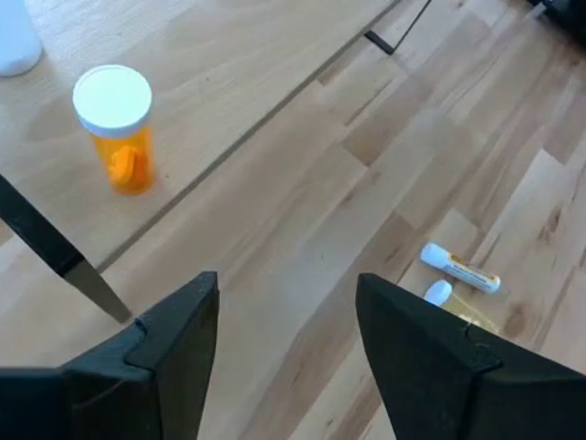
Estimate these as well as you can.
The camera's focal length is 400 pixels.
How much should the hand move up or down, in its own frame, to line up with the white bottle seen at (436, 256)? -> The gripper should go 9.7 centimetres down.
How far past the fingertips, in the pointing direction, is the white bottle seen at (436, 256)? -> Still 23.5 centimetres.
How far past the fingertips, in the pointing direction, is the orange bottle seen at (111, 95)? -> Still 4.6 centimetres.
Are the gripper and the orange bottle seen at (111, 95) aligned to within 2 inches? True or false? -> False.
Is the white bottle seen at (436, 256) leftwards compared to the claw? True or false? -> False.
